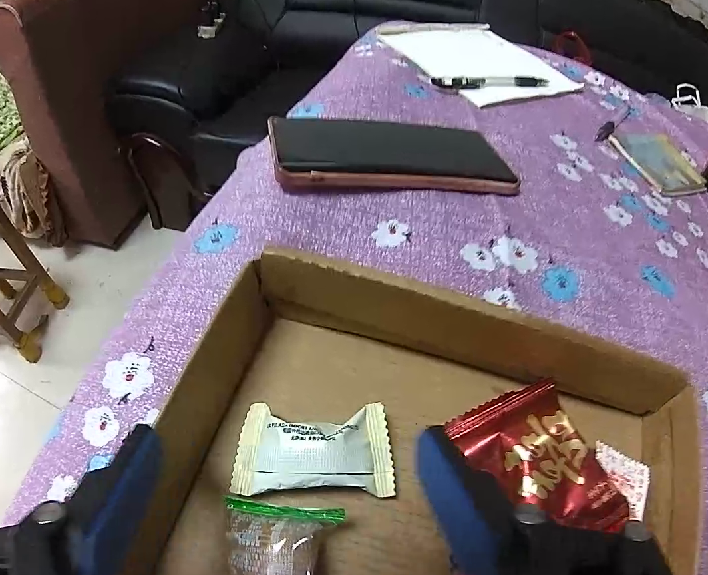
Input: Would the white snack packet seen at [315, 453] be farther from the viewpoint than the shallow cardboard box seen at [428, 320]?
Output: no
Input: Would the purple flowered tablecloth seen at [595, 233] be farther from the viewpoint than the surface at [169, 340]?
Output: yes
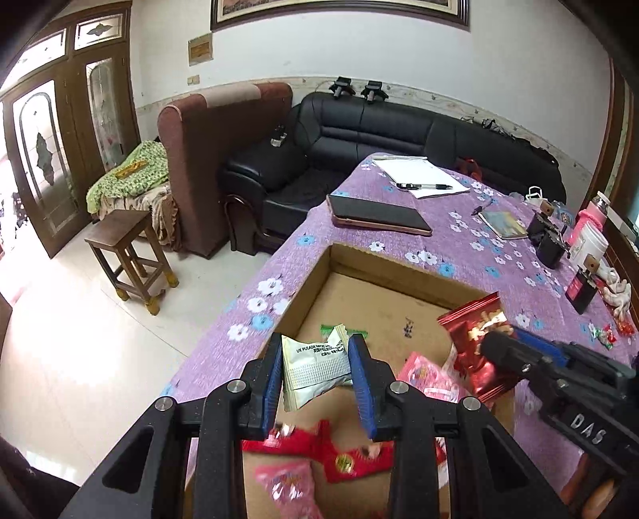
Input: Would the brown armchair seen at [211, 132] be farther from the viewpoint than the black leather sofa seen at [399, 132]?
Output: no
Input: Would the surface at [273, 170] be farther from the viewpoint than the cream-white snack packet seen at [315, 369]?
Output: yes
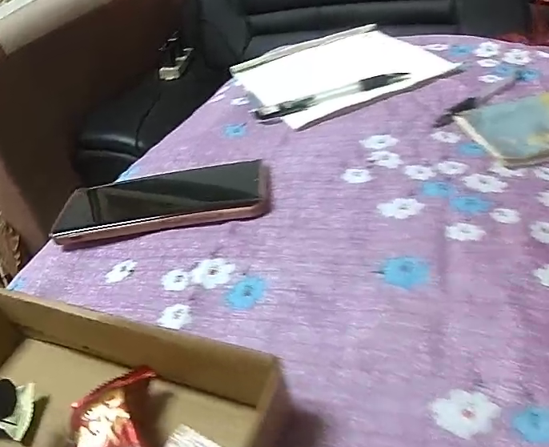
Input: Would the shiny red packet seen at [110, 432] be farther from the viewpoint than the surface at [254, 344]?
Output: no
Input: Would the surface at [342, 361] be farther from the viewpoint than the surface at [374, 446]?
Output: yes
